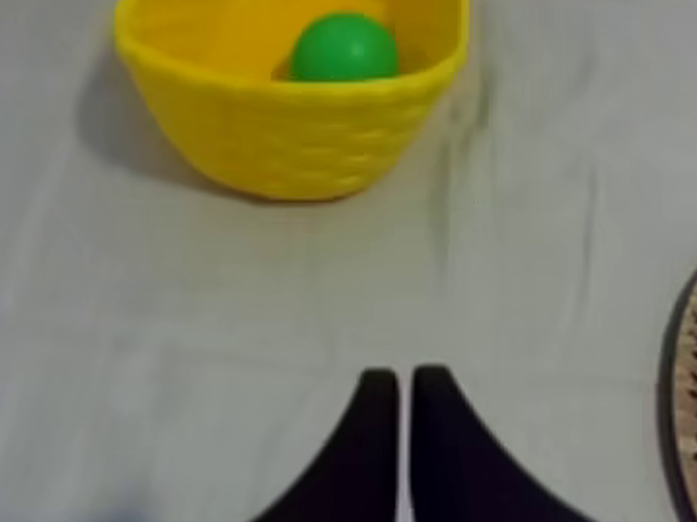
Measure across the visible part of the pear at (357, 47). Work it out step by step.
True span: about 6.5 cm
Endpoints: (293, 47), (396, 47)
Span in pixels = 396 - 293 = 103 px
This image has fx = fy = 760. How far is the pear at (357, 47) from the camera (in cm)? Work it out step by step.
Distance = focal length * true span / span in pixels = 760 * 6.5 / 103 = 48.0 cm
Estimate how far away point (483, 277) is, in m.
0.45
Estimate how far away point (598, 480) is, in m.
0.39
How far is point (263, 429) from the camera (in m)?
0.39
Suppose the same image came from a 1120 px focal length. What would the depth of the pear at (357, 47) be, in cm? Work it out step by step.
Distance = focal length * true span / span in pixels = 1120 * 6.5 / 103 = 70.7 cm
